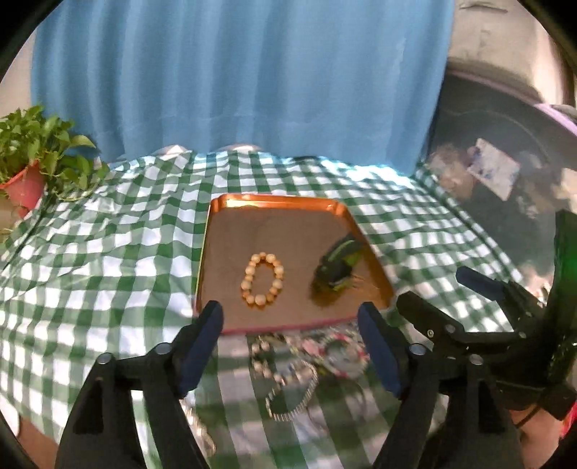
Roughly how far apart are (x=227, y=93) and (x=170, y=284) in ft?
1.519

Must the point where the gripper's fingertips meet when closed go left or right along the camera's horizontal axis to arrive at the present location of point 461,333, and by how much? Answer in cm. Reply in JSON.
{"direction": "right", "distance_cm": 9.8}

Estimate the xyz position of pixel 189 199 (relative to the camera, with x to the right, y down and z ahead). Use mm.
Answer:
(-183, -83, 374)

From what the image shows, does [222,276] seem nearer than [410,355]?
No

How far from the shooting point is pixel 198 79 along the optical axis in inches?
14.97

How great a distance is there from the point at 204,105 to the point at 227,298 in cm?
44.9

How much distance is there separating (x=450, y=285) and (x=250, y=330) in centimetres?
34.4

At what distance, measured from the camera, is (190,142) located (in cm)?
49.9

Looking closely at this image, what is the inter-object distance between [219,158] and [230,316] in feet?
1.435

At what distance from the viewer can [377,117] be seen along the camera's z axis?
0.489 m

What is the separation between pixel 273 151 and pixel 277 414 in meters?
0.561

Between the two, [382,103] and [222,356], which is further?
[382,103]

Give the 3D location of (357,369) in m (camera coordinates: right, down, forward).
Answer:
(0.074, 0.137, 0.206)

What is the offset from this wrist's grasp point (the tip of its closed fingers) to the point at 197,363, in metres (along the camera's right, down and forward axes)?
(-0.037, 0.014, -0.055)

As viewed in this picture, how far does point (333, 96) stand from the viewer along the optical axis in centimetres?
44.5

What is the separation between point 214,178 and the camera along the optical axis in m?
0.443

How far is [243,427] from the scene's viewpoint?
149 mm

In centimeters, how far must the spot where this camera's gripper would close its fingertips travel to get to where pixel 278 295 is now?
14.2

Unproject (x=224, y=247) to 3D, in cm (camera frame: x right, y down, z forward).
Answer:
(-9.4, 0.4, 31.6)

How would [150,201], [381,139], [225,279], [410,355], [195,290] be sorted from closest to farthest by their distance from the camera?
[410,355] → [195,290] → [225,279] → [150,201] → [381,139]

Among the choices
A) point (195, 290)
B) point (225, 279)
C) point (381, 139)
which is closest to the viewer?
point (195, 290)

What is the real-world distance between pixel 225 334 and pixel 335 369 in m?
0.123

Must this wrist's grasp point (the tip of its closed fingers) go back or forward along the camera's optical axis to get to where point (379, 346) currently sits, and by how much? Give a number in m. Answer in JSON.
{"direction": "back", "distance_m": 0.050}

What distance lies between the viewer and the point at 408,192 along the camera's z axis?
55.7 centimetres

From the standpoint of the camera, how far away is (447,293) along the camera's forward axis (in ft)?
0.991

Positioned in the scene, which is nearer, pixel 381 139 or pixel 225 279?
pixel 225 279

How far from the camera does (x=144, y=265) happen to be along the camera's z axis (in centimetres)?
25.8
